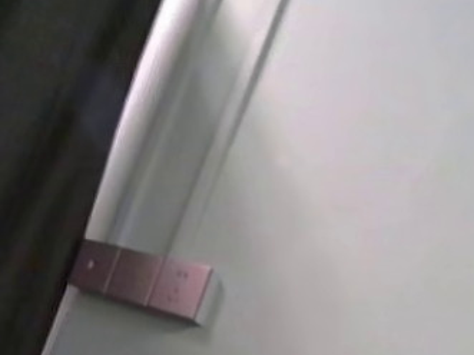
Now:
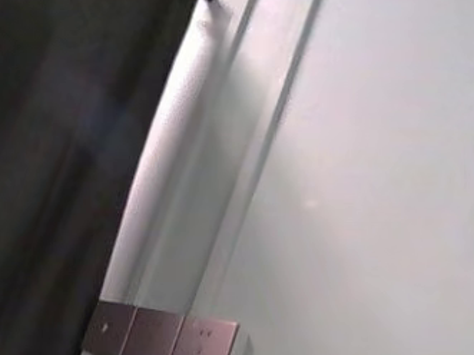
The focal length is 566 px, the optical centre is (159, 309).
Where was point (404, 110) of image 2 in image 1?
[373, 78]
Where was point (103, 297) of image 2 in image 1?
[89, 236]
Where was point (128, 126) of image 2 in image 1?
[115, 70]
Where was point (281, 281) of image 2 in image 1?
[251, 230]
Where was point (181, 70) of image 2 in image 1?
[167, 14]
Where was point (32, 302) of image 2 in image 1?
[23, 239]
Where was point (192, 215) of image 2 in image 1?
[173, 162]
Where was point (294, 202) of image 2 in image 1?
[267, 157]
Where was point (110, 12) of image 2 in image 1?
out of view
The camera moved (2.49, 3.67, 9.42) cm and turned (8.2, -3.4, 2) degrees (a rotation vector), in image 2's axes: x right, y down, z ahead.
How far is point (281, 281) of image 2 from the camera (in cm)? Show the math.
Same point in image 1: (251, 230)
Lens distortion: small
Without the rotation = (251, 230) rotated by (-8.2, 3.4, -2) degrees = (283, 307)
Disparity in y = 307 - 281 = 26 px
Pixels from centre = 307 - 309 = -2 px
Depth = (focal length · move down - pixels from centre · move ahead) / disparity = (566 · 3.67 - (-2) · 9.42) / 26 = (2077.22 - (-18.84)) / 26 = 2096.06 / 26 = 80.6 cm
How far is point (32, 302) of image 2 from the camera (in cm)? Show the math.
Same point in image 1: (23, 239)
Lens distortion: small
Without the rotation = (23, 239) rotated by (-8.2, 3.4, -2) degrees = (58, 325)
Disparity in x = 58 - 32 = 26 px
Pixels from centre = 58 - 159 = -101 px
Depth = (focal length · move right - pixels from centre · move ahead) / disparity = (566 · 2.49 - (-101) · 9.42) / 26 = (1409.34 - (-951.42)) / 26 = 2360.76 / 26 = 90.8 cm
